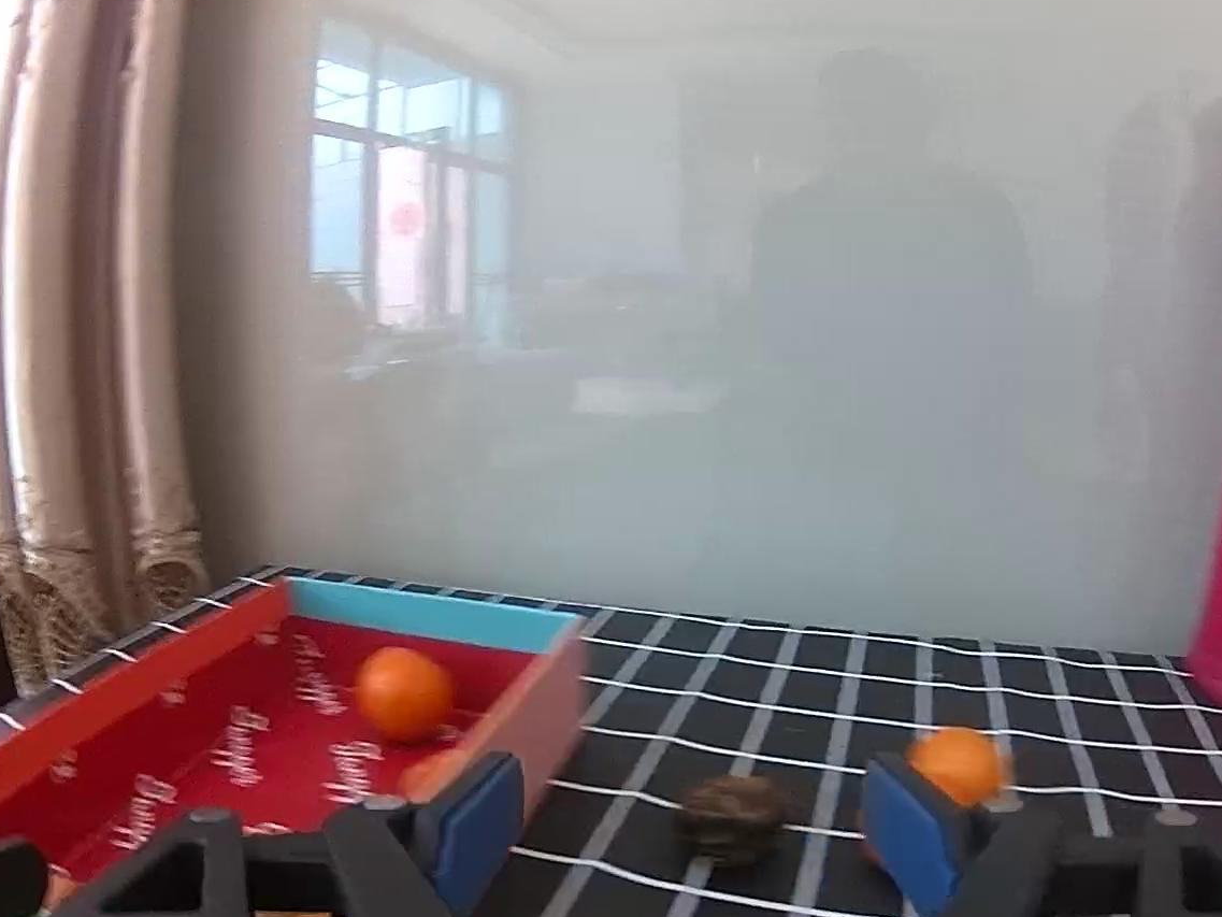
width of the dark wrinkled fruit seen at [728, 819]?
[a] 0.055 metres
[b] 0.038 metres
[b] 0.038 metres
Say the depth of the dark wrinkled fruit seen at [728, 819].
[a] 0.268 metres
[b] 0.456 metres
[a] 0.268 metres
Give me the depth of the orange fruit seen at [400, 688].
[a] 2.562 metres
[b] 1.292 metres
[c] 0.651 metres
[d] 0.328 metres
[d] 0.328 metres
